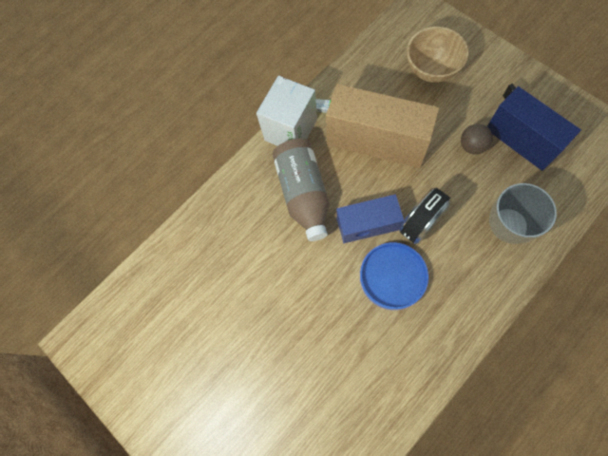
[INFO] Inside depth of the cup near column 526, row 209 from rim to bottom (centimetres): 7 centimeters
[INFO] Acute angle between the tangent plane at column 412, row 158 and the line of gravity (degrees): 0 deg
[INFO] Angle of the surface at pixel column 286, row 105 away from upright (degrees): 90 deg
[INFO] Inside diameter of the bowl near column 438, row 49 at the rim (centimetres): 9 centimeters
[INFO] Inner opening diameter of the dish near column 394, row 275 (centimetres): 9 centimeters
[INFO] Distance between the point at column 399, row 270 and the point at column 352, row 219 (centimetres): 11 centimeters
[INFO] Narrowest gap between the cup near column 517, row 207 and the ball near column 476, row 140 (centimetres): 8 centimeters
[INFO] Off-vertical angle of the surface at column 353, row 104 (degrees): 90 deg
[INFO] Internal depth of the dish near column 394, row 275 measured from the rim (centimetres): 1 centimeter
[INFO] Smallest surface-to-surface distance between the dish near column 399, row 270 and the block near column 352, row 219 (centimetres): 2 centimeters
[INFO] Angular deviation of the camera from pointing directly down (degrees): 18 deg
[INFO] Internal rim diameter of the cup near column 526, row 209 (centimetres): 7 centimeters
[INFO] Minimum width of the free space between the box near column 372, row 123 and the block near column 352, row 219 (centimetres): 7 centimeters
